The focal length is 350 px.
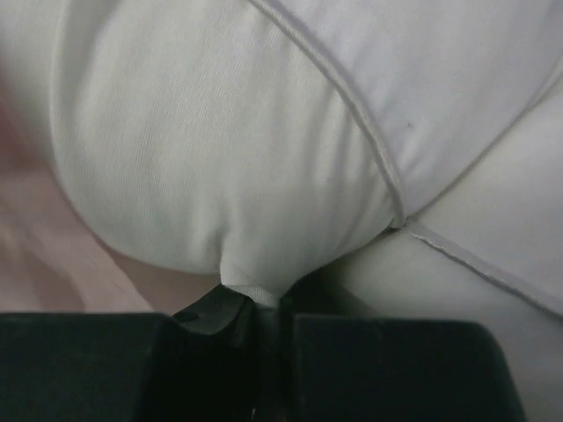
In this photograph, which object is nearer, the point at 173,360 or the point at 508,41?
the point at 173,360

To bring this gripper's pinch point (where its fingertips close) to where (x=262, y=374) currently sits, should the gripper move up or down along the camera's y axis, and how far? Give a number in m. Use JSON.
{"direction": "down", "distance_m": 0.023}

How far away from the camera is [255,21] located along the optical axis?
0.260 feet

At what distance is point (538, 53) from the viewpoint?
0.275 ft

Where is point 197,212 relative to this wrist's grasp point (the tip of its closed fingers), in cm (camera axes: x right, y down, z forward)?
(-1.9, -1.8, -5.5)

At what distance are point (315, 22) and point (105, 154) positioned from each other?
2.54 inches

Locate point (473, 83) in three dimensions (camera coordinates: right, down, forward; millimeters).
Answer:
(45, -31, 83)

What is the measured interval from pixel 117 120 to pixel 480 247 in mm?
100

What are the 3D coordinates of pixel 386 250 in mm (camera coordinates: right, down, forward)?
(28, 12, 98)

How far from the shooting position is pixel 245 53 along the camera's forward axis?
0.08 metres

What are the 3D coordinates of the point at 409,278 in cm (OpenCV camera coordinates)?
(3.3, 1.9, 9.3)

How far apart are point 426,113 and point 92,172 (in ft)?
0.30

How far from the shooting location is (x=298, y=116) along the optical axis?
8.3 cm

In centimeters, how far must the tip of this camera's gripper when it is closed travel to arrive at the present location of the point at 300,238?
5.9

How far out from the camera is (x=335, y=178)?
86mm

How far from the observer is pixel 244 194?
0.09 meters

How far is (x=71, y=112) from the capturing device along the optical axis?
0.09 meters

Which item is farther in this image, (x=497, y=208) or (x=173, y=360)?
(x=497, y=208)

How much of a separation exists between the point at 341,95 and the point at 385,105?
11 millimetres

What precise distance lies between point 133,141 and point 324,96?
0.168ft

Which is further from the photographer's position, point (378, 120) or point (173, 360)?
point (378, 120)

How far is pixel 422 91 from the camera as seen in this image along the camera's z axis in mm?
82

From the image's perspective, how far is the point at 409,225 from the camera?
9.6 cm

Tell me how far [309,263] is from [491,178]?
52 mm

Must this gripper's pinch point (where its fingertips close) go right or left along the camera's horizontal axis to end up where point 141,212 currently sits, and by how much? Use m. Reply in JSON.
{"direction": "left", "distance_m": 0.037}
